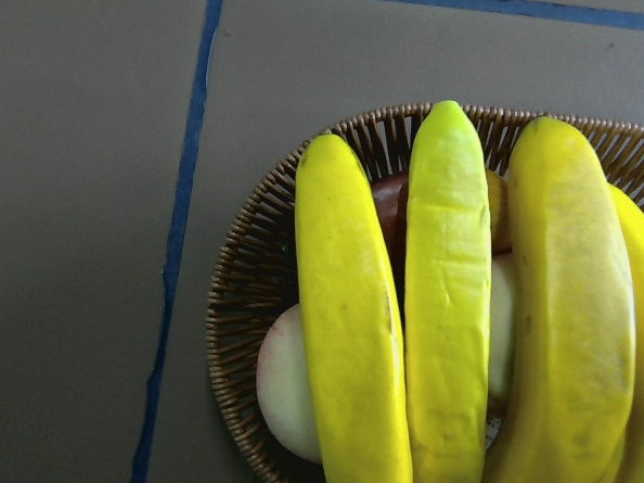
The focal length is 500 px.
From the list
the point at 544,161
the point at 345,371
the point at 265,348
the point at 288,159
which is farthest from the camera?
the point at 288,159

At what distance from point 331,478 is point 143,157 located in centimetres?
22.0

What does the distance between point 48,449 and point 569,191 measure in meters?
0.328

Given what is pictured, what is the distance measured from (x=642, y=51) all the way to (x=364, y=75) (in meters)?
0.167

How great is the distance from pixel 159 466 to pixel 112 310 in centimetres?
9.9

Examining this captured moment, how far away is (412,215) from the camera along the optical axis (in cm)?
21.1

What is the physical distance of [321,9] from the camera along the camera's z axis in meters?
0.311

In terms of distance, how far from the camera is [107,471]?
0.309m

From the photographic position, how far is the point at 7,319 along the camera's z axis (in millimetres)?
318

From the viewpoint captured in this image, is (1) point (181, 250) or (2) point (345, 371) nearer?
(2) point (345, 371)

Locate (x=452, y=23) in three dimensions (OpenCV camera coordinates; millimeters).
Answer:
(80, -133, 305)

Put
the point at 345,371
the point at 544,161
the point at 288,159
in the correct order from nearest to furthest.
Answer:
the point at 345,371
the point at 544,161
the point at 288,159

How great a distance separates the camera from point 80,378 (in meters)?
0.313

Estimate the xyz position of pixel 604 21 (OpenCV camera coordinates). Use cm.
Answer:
(17.1, -13.3, 29.9)

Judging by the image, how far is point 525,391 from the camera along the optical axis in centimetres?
19.5

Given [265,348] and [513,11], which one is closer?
[265,348]

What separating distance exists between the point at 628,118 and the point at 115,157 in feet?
1.030

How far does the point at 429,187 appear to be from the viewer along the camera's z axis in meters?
0.210

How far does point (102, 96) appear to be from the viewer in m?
0.319

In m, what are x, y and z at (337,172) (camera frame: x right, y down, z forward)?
(0.007, -0.030, 0.216)

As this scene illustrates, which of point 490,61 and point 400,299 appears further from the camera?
point 490,61

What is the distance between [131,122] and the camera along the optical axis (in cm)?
31.7

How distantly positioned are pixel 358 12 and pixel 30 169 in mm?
228
